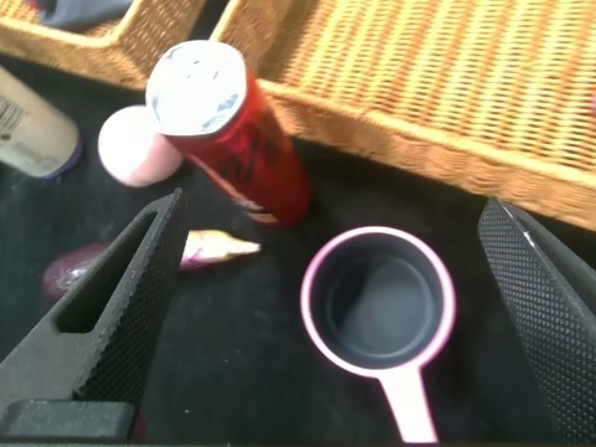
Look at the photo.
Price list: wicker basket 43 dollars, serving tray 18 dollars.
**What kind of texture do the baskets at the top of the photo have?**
They have a woven, wicker-like texture.

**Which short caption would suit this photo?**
A gripper's view of a small pan, a can and wicker baskets on a black surface.

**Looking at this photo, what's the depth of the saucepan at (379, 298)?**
287 mm.

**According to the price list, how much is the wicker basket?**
43 dollars

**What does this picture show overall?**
A robot gripper's dark textured fingers reach over a black surface holding a toy-like pan with a pink rim and handle, a red can, a pale pink rounded object and a purple item with a pale tip, with wicker baskets behind them.

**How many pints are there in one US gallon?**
There are eight pints in one US gallon.

